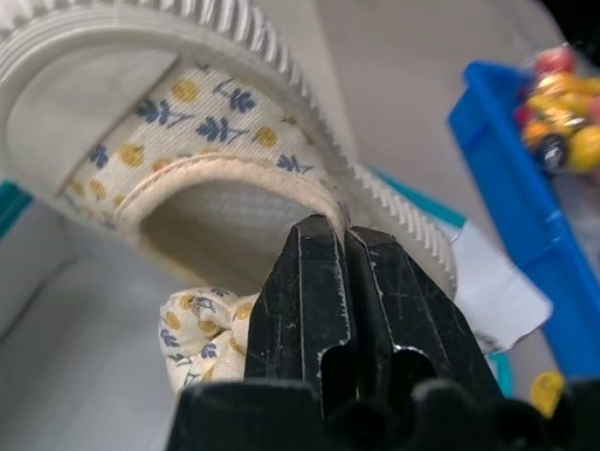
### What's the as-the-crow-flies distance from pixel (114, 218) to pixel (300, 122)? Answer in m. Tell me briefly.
Around 0.051 meters.

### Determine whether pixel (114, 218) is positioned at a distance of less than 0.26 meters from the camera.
Yep

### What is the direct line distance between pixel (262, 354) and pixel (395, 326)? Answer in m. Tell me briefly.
Roughly 0.019 meters.

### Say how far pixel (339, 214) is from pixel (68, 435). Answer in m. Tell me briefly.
Best guess: 0.177 meters.

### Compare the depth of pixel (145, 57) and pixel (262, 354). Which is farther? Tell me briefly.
Pixel (145, 57).

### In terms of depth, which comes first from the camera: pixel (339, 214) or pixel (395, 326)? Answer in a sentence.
Pixel (395, 326) is the nearer one.

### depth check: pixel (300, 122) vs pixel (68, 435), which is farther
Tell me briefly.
Probably pixel (68, 435).

